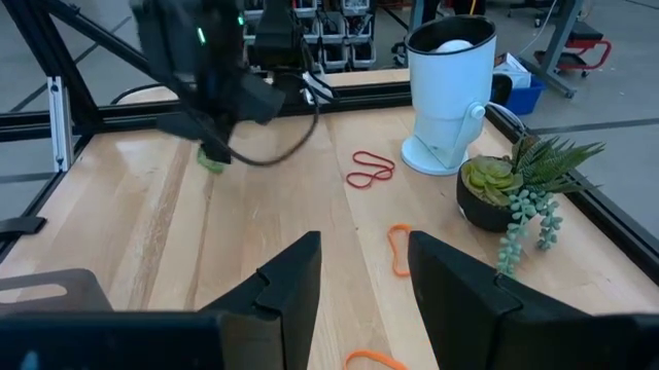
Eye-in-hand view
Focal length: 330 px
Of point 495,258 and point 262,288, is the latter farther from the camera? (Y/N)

N.

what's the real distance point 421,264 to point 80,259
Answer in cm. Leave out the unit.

43.4

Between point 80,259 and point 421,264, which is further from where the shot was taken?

point 80,259

